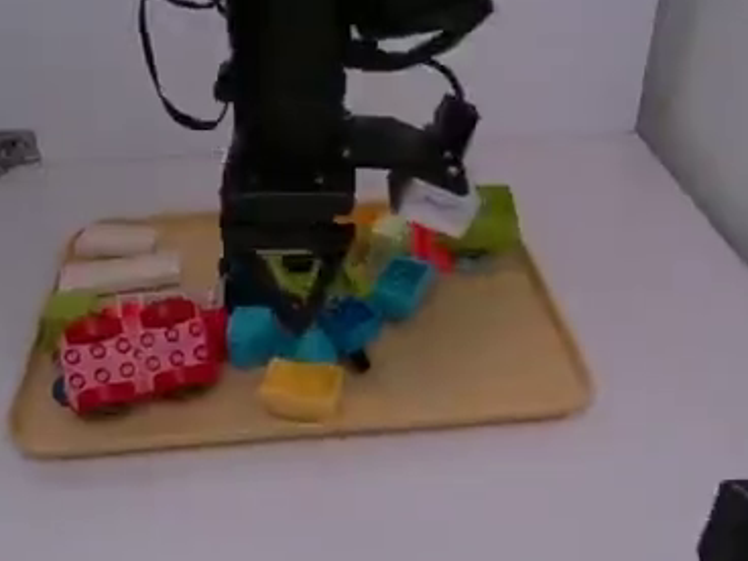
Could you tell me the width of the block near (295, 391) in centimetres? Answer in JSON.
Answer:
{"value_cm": 5.1}
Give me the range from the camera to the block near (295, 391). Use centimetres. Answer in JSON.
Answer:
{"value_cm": 49.9}
